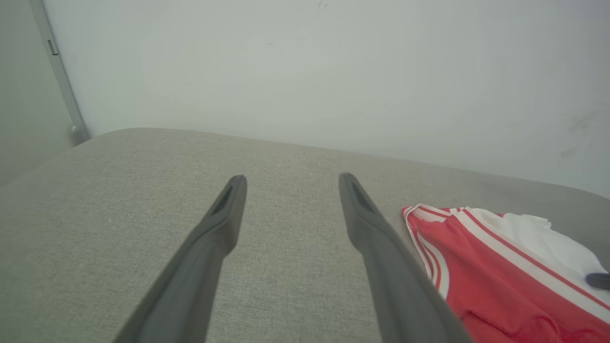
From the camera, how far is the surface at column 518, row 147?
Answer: Depth: 620 millimetres.
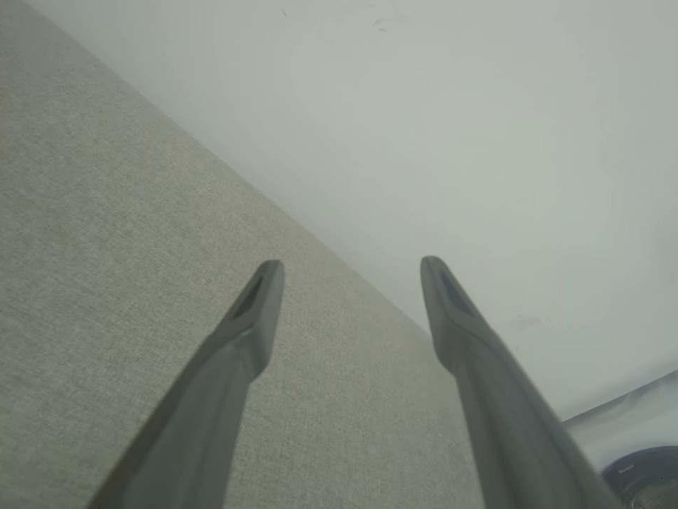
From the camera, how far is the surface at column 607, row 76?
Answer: Depth: 521 millimetres.
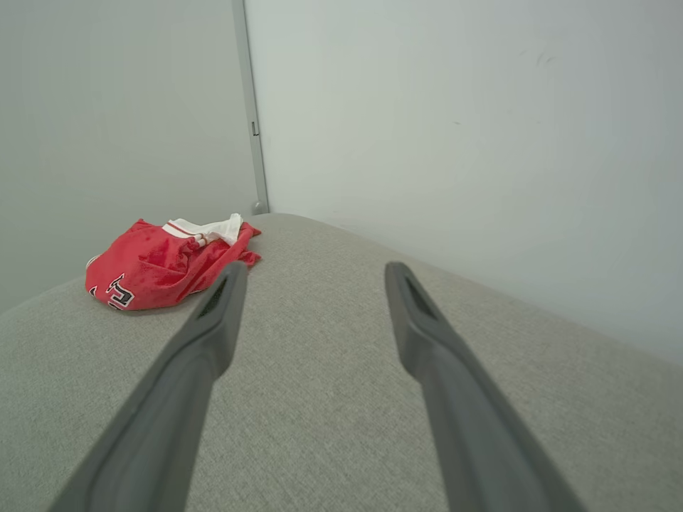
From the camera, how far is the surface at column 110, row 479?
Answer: Depth: 48 millimetres.
